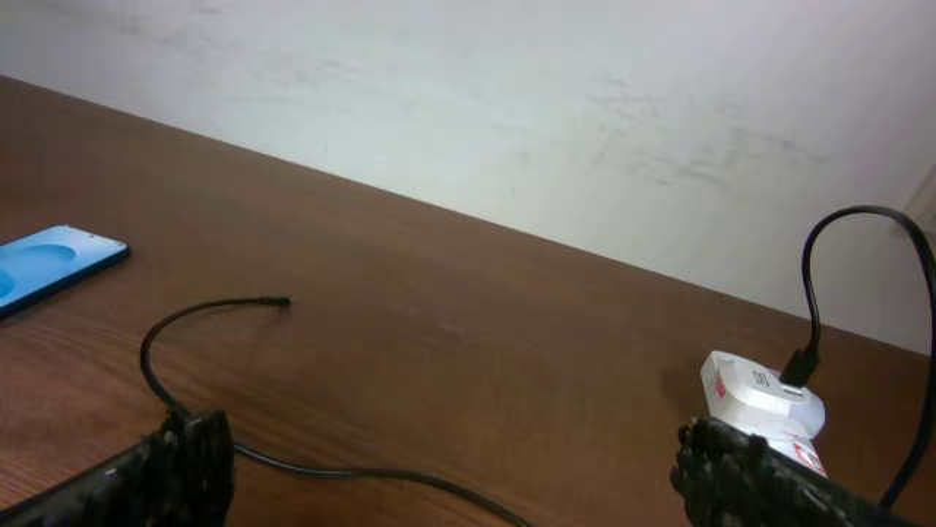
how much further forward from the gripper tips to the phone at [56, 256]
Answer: 26.9 cm in the pointing direction.
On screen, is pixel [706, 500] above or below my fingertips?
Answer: In the photo, pixel [706, 500] is below the fingertips.
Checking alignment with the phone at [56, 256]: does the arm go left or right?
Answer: It's left for the phone at [56, 256].
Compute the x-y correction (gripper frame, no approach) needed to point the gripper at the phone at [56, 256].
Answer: Shift 32.7 cm to the left and 8.1 cm down.
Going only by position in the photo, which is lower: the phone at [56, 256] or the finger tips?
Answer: In the photo, the finger tips appear lower than the phone at [56, 256].
